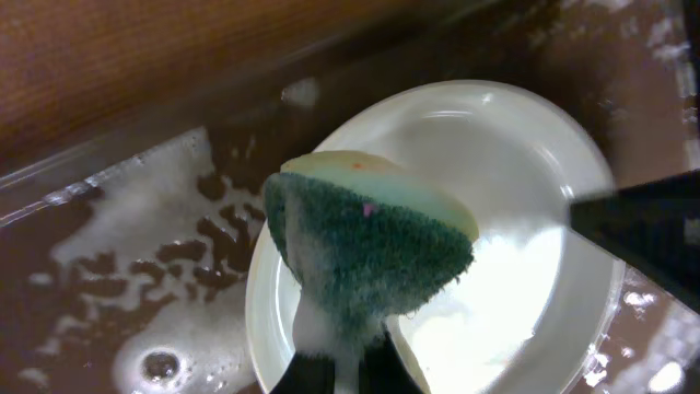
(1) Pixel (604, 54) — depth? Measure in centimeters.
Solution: 18.0 cm
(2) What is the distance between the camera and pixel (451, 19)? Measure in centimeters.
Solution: 15.7 cm
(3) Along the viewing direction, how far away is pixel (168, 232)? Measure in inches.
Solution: 5.7 in
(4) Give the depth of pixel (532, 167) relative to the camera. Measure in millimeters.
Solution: 182 mm
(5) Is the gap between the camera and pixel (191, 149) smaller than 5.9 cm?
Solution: No
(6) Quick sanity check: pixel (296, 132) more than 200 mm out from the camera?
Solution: No
